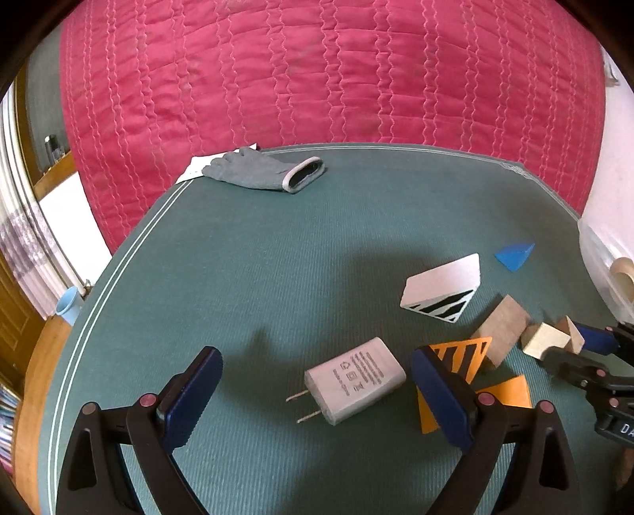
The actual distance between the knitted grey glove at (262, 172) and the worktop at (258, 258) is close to 15.5 cm.
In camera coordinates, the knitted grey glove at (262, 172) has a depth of 29.6 cm.
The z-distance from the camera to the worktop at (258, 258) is 20.4 cm.
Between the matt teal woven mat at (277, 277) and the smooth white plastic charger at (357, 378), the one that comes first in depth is the smooth white plastic charger.
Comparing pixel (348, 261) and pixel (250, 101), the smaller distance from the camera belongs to pixel (348, 261).
